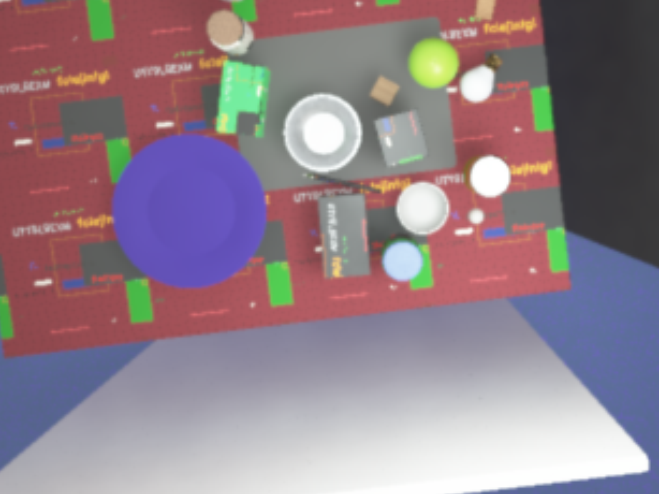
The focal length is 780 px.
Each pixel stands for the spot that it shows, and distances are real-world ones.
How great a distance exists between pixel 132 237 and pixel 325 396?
0.49 metres

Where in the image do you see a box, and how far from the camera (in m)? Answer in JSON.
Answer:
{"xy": [243, 99], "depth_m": 1.283}

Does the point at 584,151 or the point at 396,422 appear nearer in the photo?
the point at 396,422

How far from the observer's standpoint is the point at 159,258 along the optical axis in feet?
4.55

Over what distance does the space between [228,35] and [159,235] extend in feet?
1.23

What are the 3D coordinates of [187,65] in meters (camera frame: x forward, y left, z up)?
(1.355, 0.245, 0.315)

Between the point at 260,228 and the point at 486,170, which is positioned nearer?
the point at 486,170

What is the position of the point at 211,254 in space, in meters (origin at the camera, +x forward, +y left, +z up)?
(1.385, 0.205, -0.012)

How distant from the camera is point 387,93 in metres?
1.30

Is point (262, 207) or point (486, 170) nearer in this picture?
point (486, 170)

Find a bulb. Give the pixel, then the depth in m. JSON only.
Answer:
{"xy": [479, 80], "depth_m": 1.274}

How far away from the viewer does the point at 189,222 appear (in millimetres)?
1383

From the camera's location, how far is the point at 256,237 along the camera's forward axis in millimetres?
1366

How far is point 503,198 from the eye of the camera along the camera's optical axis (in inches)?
53.09

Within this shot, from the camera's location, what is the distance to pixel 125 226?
1.38m

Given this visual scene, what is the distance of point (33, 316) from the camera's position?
1.43 meters

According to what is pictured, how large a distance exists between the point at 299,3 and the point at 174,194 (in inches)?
15.59

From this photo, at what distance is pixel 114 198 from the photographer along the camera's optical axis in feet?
4.50

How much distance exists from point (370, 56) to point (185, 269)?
0.49 m

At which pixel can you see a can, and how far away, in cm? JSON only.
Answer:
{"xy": [486, 175], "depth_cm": 122.5}
